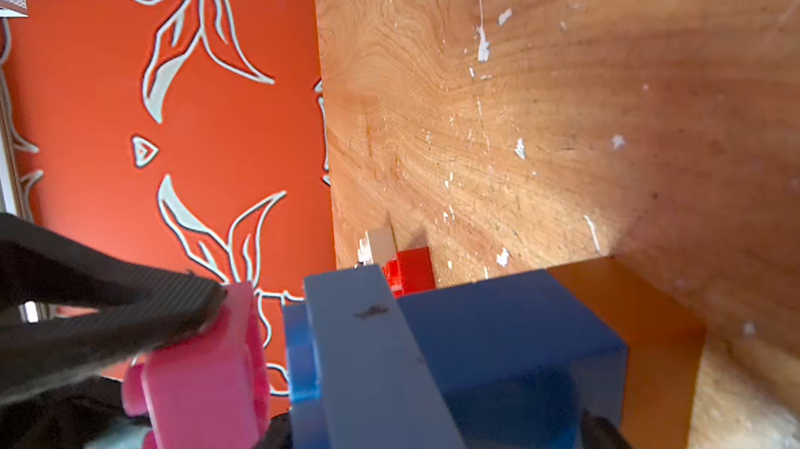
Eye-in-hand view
### What's the fingertip-to-target distance if the target is the blue-brown stem near (510,370)? (Unit: centimeters) Round it. Number only.
2

